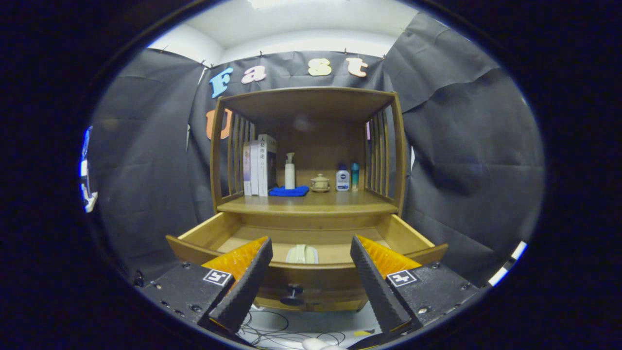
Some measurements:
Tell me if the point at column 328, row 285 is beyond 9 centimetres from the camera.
yes

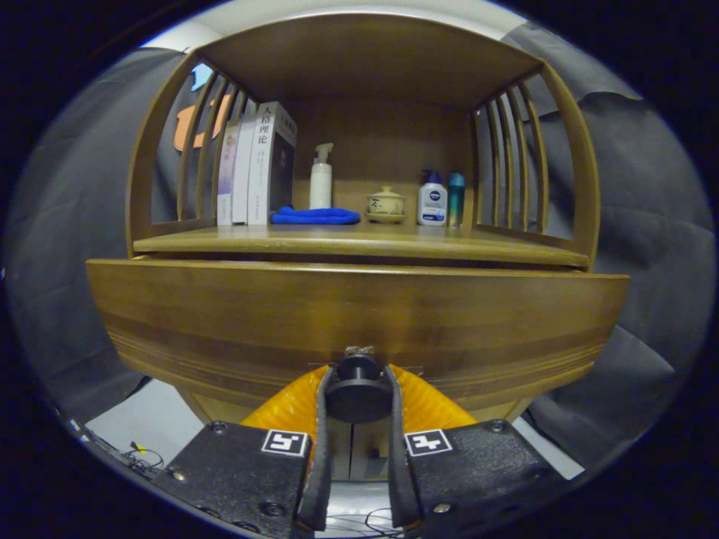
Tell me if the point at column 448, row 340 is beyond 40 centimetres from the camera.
no

